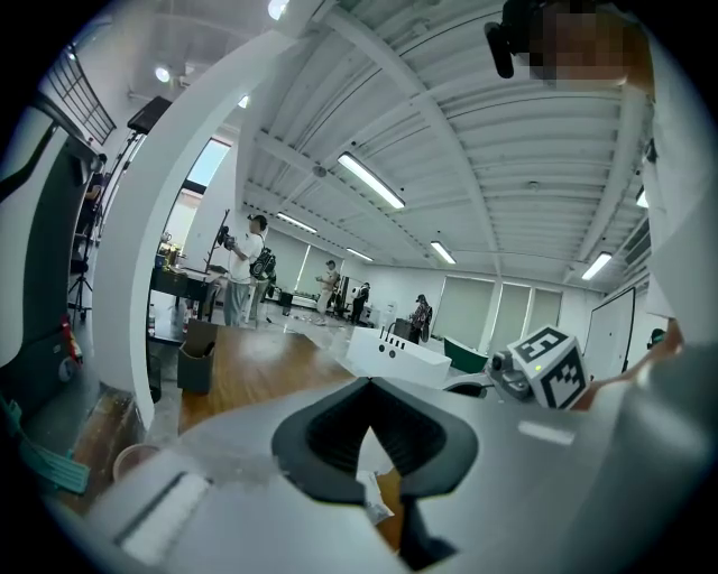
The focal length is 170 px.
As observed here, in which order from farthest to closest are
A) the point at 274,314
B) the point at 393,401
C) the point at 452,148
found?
the point at 274,314 > the point at 452,148 > the point at 393,401

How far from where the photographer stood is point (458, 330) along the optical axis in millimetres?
4028

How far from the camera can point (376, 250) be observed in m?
4.658

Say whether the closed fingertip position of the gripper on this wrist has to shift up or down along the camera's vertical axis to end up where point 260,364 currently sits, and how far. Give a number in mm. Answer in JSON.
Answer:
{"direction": "down", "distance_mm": 210}

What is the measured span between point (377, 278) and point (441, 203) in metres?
2.901

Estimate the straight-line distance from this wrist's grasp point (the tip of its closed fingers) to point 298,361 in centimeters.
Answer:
65.2

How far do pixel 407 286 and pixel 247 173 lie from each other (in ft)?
15.048

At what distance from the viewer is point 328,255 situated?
4586mm

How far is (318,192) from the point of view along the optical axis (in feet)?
9.986

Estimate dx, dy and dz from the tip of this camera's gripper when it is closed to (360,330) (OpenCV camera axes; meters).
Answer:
(-0.047, 0.570, 2.468)

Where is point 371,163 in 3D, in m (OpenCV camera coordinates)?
(0.116, -1.715, 1.967)

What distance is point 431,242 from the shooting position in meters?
3.154

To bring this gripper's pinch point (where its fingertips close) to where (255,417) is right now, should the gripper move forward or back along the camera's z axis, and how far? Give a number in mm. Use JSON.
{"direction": "back", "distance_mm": 53}

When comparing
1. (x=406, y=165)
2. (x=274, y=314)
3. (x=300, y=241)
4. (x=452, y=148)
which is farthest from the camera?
(x=300, y=241)

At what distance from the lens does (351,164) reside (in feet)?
5.540

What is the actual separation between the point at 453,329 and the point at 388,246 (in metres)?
2.845

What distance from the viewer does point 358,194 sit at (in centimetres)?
270.0

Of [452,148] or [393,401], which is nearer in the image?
[393,401]

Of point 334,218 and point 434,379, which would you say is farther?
point 334,218

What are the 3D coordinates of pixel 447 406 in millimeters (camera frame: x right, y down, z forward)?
(39, 55, 65)

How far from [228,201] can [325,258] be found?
11.067ft

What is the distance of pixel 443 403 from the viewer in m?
0.068

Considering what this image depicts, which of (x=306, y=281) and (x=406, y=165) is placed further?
(x=306, y=281)

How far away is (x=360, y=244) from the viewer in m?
4.578

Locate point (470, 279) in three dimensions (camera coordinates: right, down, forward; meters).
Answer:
(2.811, -0.272, 4.006)

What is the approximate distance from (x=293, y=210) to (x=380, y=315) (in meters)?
3.621

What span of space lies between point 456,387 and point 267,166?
3810 millimetres
